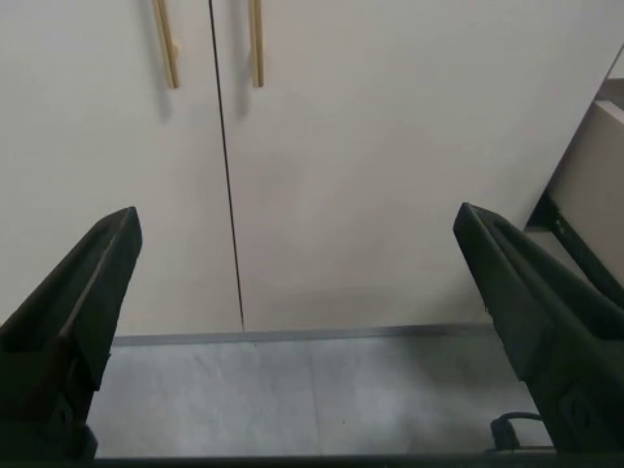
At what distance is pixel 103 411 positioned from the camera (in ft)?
2.196

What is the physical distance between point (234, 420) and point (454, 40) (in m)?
0.611

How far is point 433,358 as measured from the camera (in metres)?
0.788

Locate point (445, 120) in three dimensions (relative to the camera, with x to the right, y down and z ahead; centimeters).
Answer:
(13.5, -11.6, 45.1)

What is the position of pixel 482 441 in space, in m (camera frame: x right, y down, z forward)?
(0.274, 0.336, 0.709)

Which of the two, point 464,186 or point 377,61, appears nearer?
point 377,61

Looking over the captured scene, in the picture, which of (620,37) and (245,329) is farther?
(245,329)

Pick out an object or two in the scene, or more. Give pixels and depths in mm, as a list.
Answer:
- cabinet doors (232, 155): 449 mm

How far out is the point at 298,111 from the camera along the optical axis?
424mm

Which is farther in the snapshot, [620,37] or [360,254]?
[360,254]

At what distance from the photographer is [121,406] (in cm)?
67.5

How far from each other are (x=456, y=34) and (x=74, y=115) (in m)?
0.367

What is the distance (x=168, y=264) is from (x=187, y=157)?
17.3 centimetres

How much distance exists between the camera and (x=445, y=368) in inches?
30.64

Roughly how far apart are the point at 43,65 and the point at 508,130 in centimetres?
46.5

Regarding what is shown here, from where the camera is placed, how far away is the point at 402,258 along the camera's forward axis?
1.934 ft

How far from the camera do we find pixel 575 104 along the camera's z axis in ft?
1.504

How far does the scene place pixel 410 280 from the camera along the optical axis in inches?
24.60
